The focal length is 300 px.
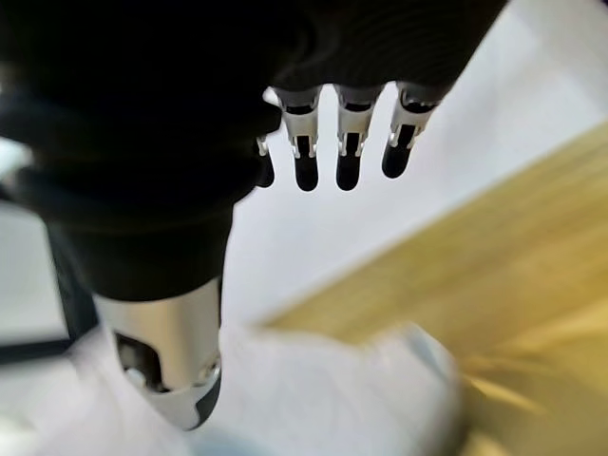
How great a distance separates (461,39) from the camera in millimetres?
62

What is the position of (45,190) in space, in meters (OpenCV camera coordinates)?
(-0.036, -0.007, 0.044)

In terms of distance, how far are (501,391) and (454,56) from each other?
161 mm

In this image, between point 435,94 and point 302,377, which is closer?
point 435,94

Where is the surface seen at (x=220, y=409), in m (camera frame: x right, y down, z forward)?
(-0.049, 0.122, 0.214)

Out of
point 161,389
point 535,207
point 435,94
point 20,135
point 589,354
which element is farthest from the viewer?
point 535,207

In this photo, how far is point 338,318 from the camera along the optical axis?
0.651ft

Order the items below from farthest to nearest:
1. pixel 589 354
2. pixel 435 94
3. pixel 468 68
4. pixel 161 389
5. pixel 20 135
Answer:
1. pixel 468 68
2. pixel 589 354
3. pixel 435 94
4. pixel 161 389
5. pixel 20 135

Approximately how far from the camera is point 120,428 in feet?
0.813

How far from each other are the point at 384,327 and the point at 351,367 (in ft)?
0.105

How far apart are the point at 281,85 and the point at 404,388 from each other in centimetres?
16.0

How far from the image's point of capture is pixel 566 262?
0.159 m

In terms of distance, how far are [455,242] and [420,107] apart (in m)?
0.100

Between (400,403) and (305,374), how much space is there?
61mm

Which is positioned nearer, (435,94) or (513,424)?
(435,94)

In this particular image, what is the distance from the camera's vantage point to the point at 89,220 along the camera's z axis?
0.046 metres

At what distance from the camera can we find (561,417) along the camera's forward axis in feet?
0.453

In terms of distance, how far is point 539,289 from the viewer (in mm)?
161

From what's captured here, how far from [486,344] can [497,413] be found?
3.4 centimetres

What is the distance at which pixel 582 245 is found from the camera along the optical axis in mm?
157

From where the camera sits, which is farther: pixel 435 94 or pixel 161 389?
pixel 435 94

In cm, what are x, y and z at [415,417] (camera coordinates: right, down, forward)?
(6.7, 9.4, 15.7)

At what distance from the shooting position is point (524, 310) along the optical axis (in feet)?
0.528
